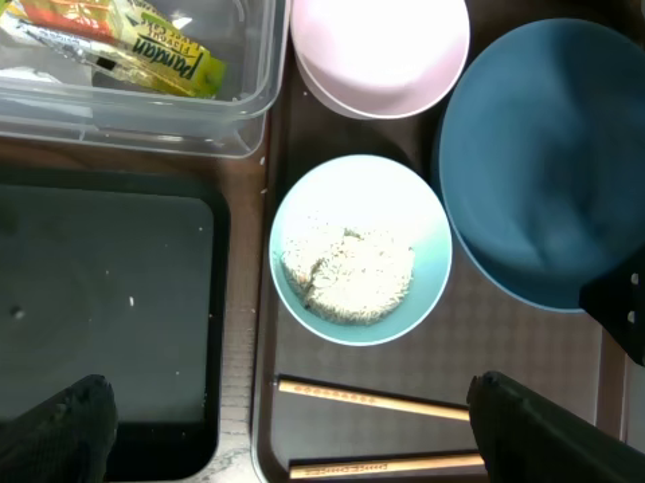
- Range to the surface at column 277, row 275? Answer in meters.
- 0.277 meters, roughly.
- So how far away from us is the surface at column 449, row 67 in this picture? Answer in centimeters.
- It's about 29.7 centimeters away.
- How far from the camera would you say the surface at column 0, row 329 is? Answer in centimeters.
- 26.7 centimeters.
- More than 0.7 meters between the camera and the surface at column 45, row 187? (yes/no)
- No.
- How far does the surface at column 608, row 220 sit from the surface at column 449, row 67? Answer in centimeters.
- roughly 18.1 centimeters
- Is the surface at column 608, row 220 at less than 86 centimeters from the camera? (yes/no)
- Yes.
